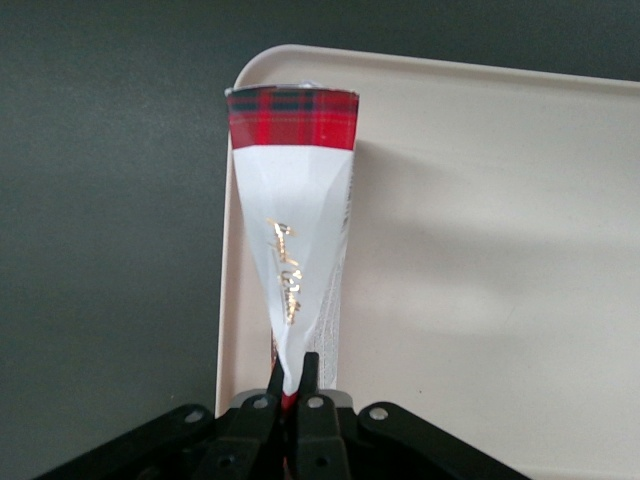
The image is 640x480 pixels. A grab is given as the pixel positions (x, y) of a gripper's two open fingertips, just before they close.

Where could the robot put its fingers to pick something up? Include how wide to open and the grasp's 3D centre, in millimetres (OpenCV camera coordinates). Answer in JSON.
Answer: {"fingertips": [[206, 297], [246, 300]], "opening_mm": 26, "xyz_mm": [-61, 34, 247]}

